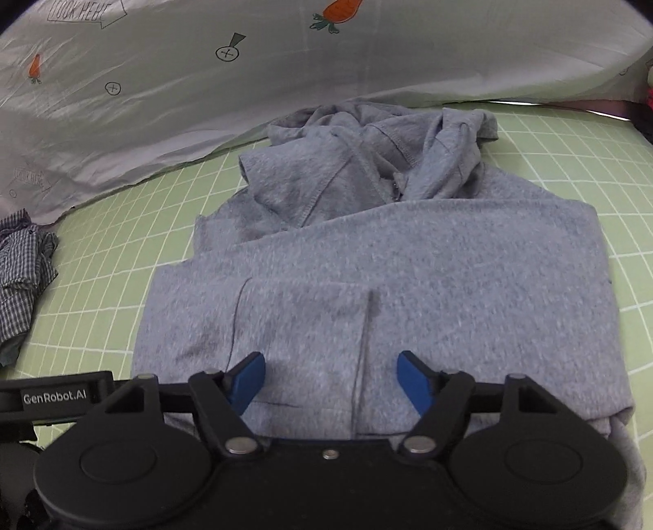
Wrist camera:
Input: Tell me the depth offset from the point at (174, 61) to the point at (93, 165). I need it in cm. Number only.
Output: 13
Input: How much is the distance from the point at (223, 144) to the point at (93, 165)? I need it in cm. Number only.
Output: 29
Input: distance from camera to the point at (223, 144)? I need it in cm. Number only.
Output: 36
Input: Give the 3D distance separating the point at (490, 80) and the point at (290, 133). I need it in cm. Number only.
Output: 26
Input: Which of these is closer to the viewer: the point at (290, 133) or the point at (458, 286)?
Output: point at (458, 286)
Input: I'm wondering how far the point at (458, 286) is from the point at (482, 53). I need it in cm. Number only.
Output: 30
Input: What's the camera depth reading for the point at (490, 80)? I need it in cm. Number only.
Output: 28
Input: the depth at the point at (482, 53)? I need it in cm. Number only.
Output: 25
